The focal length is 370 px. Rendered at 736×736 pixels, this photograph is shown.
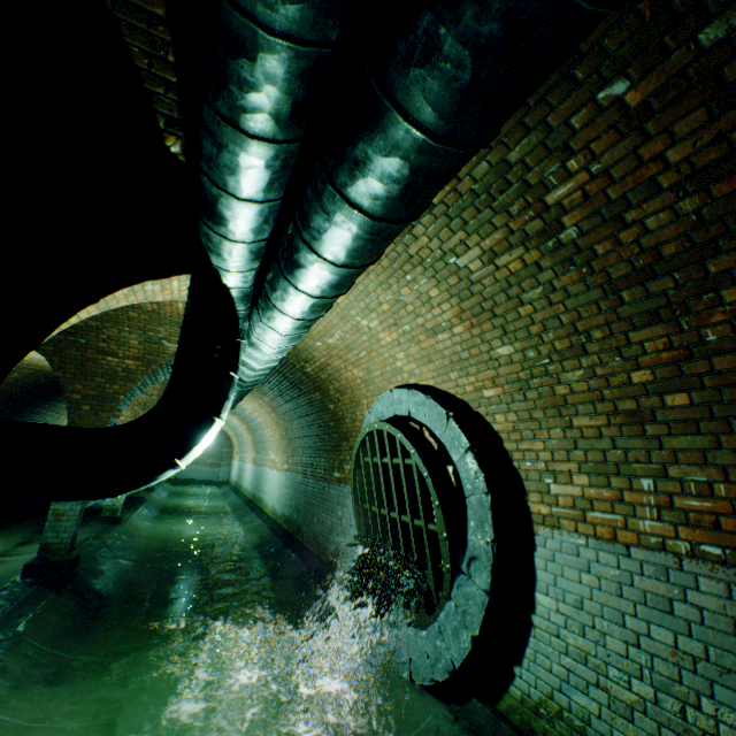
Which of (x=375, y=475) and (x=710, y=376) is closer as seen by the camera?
(x=710, y=376)

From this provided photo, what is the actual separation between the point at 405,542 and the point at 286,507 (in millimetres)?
7700

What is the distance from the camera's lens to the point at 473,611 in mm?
3445

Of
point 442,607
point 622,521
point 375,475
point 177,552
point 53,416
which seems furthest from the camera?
point 53,416

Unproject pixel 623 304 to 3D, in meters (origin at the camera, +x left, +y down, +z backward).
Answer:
(-1.75, -0.44, -2.51)

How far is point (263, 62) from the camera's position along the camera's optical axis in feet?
4.74

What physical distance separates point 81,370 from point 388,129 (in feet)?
24.5

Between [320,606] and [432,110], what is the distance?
7.26m

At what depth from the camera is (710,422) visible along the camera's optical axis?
88.6 inches

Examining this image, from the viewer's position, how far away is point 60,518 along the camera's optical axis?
6426mm

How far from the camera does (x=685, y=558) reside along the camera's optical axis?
7.57 feet

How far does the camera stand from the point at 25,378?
1230 centimetres

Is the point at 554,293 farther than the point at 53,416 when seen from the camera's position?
No

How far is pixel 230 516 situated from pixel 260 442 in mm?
3394

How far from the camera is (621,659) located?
254 cm

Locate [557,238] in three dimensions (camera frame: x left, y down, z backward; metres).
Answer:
(-1.34, -0.92, -2.60)

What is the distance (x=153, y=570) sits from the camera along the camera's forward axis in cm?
807

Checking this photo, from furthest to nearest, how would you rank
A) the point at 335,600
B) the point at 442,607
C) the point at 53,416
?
1. the point at 53,416
2. the point at 335,600
3. the point at 442,607

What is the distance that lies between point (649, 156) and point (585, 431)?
193 centimetres

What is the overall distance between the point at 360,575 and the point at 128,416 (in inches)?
362

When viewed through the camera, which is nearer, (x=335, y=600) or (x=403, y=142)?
(x=403, y=142)

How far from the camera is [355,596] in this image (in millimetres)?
6020

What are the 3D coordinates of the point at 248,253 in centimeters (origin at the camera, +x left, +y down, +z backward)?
(93, -90, -288)
